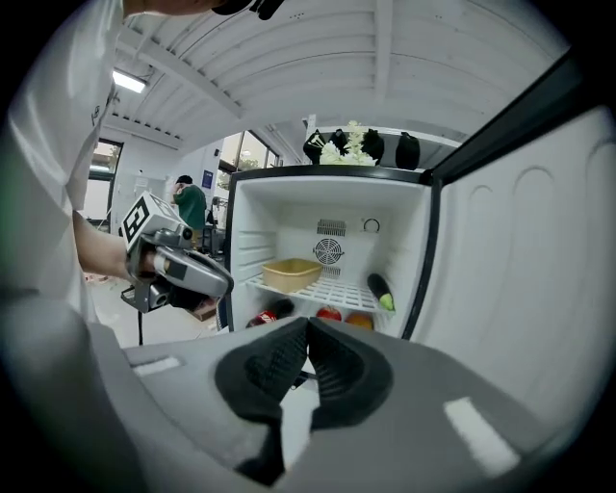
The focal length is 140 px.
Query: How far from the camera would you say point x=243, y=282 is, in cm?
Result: 34.3
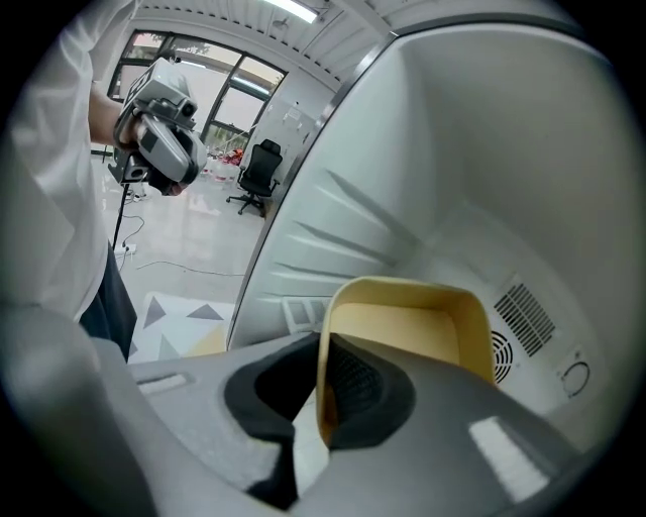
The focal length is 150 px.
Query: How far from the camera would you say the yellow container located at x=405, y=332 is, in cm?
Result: 12.7
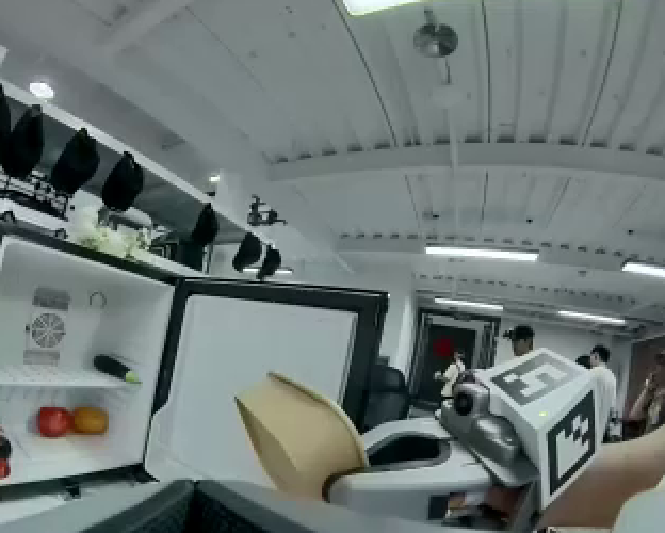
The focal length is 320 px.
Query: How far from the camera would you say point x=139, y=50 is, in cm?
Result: 177.6
